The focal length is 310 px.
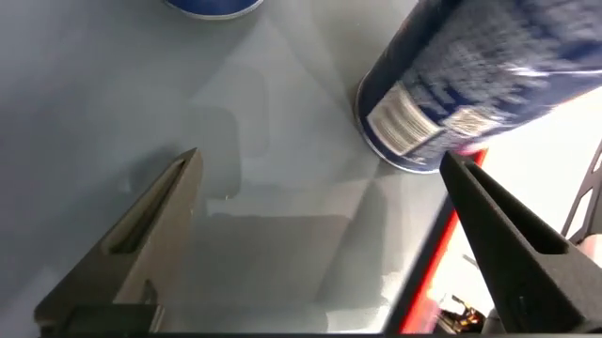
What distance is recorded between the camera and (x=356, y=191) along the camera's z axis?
15.4cm

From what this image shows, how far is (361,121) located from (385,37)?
6.2 centimetres

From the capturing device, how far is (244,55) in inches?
6.75

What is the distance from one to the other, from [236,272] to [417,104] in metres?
0.10

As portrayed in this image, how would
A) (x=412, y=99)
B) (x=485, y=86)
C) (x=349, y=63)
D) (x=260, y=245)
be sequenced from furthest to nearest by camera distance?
(x=349, y=63) > (x=260, y=245) > (x=412, y=99) > (x=485, y=86)

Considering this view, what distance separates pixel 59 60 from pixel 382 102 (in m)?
0.17

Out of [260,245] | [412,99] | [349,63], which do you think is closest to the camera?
[412,99]

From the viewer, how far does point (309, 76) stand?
0.562 feet

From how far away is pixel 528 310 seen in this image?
0.264 ft

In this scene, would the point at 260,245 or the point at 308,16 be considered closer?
the point at 260,245

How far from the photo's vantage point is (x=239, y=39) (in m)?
0.17

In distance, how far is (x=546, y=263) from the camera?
0.08m

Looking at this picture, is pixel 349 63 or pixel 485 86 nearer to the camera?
pixel 485 86

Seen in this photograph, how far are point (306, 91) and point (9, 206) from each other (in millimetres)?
150

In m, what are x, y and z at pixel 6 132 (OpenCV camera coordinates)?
(-0.142, -0.020, 0.145)

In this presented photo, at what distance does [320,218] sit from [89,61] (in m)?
0.15

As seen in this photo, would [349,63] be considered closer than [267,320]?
No

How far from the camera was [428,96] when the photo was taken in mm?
111

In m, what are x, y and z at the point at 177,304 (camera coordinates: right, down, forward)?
(-0.054, 0.057, 0.132)

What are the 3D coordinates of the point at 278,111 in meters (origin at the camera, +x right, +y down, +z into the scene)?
(-0.013, -0.033, 0.164)

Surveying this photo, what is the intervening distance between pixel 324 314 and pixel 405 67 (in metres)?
0.11

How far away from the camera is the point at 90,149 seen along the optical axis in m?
0.15

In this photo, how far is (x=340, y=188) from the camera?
154 mm
